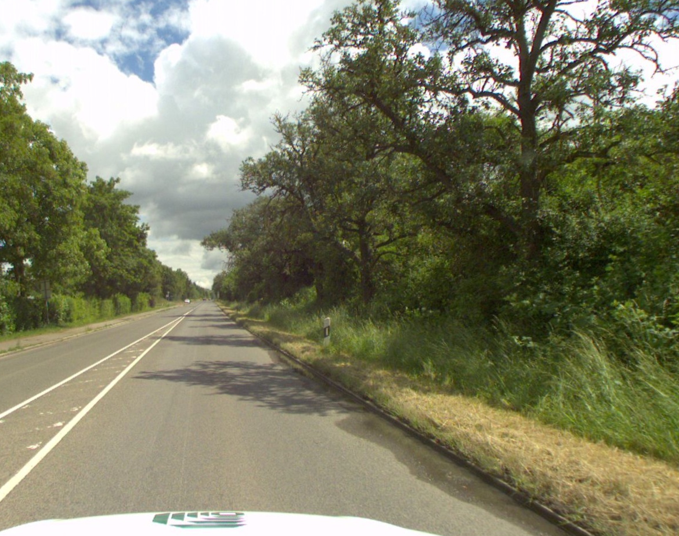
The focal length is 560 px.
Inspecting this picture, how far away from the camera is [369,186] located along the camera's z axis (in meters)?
19.0

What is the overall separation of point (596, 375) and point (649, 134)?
4124 mm

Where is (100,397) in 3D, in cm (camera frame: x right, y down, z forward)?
(-383, 204, 828)

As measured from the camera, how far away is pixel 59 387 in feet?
30.0

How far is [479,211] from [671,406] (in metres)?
6.47

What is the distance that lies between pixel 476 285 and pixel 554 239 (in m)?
1.93

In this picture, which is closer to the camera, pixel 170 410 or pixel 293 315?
pixel 170 410

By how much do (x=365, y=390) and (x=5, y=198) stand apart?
22.3m

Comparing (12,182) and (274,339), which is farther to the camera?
(12,182)

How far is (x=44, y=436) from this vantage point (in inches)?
224

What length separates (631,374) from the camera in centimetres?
745

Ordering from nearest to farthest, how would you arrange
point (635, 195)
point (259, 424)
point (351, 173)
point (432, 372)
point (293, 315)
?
1. point (259, 424)
2. point (432, 372)
3. point (635, 195)
4. point (351, 173)
5. point (293, 315)

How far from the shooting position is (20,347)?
60.0 ft

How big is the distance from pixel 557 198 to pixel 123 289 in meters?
64.9

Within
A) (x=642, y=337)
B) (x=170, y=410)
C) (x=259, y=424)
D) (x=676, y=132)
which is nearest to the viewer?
(x=259, y=424)

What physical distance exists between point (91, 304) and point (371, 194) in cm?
3670

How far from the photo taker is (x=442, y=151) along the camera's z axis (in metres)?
11.1

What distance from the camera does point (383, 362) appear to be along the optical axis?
13.0 metres

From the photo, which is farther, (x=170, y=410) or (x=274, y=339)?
(x=274, y=339)

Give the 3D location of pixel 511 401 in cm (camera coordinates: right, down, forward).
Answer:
(225, 187, 874)

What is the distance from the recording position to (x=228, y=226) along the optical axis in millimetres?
52782

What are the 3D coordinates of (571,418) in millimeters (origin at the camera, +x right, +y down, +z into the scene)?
(2496, 1723, 7274)

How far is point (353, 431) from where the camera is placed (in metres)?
6.67
